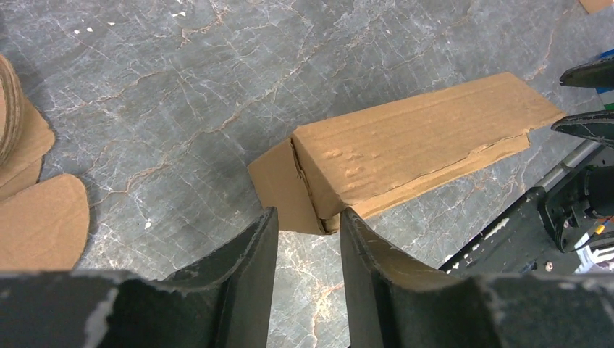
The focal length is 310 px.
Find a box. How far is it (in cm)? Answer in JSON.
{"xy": [361, 159], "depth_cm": 15.5}
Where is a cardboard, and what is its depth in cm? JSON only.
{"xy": [45, 212], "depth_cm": 17.4}
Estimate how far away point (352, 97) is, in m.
0.28
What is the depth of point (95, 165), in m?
0.20
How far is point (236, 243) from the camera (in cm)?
9.8
